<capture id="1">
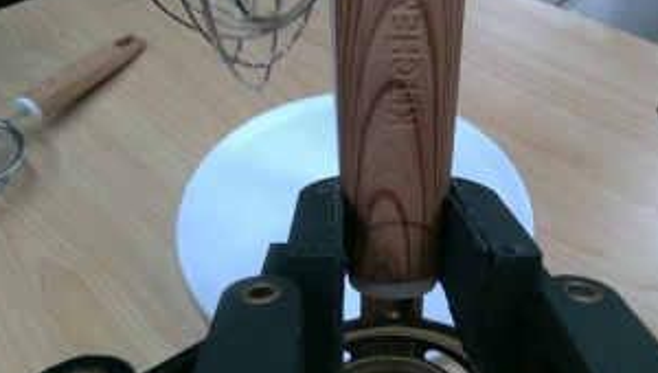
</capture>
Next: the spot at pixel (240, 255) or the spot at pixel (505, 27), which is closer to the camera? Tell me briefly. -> The spot at pixel (240, 255) is nearer.
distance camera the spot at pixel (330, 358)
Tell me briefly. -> Estimated at 77 mm.
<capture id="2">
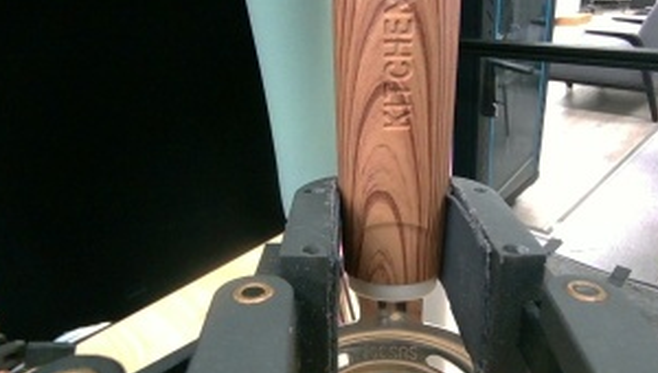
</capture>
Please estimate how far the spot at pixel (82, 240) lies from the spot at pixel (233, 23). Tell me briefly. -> Somewhere around 655 mm.
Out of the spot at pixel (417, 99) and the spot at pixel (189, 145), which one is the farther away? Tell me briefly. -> Looks like the spot at pixel (189, 145).
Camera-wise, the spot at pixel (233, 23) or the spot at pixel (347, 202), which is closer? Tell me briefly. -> The spot at pixel (347, 202), by the look of it.
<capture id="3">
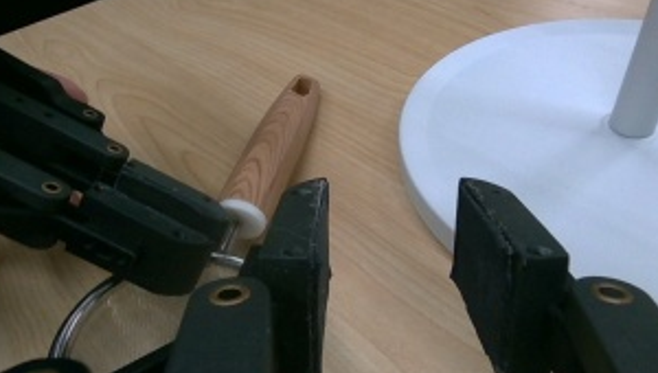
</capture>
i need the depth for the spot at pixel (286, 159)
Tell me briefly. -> Approximately 211 mm.
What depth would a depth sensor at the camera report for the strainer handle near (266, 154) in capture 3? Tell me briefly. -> It's 207 mm away.
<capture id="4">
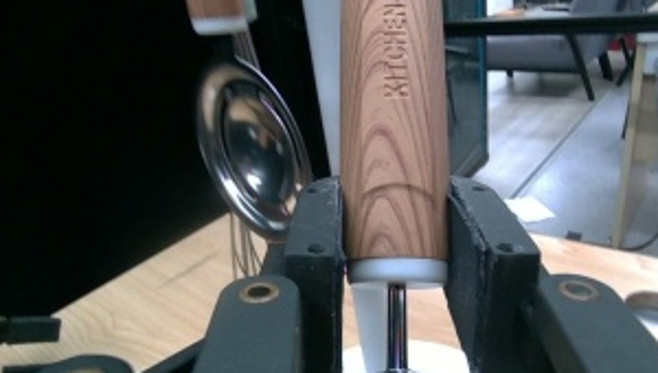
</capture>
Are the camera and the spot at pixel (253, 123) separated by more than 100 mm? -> yes
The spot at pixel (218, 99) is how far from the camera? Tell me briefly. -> Its depth is about 187 mm.
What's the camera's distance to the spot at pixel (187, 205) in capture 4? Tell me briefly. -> Estimated at 1417 mm.
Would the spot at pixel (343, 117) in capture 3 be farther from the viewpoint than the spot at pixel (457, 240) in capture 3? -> yes
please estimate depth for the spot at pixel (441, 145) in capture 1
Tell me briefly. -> Looks like 92 mm.
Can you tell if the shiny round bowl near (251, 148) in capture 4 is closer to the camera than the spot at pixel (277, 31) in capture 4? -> yes
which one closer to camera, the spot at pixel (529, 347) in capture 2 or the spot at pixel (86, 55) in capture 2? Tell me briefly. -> It's the spot at pixel (529, 347) in capture 2.
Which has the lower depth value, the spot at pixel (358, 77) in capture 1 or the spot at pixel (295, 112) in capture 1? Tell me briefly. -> Should be the spot at pixel (358, 77) in capture 1.
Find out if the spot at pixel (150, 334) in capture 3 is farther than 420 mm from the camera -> no
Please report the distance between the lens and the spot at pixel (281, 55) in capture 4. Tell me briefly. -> Close to 1469 mm.
